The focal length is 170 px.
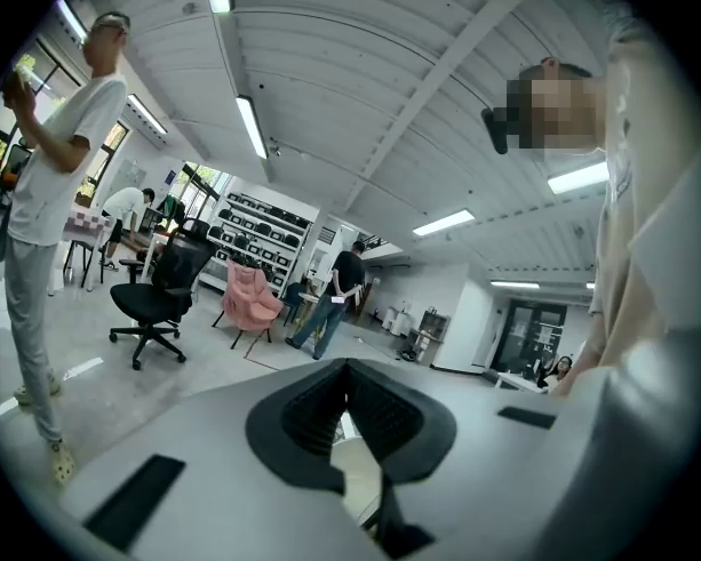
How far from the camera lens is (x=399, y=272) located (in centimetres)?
614.7

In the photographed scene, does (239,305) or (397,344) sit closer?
(239,305)

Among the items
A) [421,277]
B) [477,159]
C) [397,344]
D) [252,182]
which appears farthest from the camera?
[421,277]

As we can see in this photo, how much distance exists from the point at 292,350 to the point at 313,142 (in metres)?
3.024

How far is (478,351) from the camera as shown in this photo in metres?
4.067

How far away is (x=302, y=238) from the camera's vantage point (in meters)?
3.307

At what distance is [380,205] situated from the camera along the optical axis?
3254 millimetres

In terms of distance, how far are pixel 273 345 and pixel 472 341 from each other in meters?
4.754

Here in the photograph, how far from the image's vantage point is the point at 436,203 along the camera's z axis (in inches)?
99.39

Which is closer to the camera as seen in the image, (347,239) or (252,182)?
(252,182)

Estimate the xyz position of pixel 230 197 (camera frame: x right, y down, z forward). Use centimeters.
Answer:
(-252.2, -175.5, 294.3)

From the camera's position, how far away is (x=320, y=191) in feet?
11.397

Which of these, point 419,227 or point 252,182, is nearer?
point 419,227

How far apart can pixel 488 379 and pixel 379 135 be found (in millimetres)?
6289

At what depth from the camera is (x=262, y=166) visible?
2.743 metres

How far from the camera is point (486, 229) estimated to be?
2.451 m

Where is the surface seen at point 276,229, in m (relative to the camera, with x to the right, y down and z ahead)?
(-1.508, -1.046, 3.237)

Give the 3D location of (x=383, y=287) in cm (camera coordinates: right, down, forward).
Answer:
(127.8, 26.7, 656.8)

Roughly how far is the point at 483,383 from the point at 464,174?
4753 mm

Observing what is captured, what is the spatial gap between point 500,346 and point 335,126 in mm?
6758

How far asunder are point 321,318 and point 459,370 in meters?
4.128

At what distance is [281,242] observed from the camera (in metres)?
3.223

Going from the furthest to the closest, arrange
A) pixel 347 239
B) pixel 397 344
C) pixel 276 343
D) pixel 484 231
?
pixel 347 239 → pixel 397 344 → pixel 484 231 → pixel 276 343
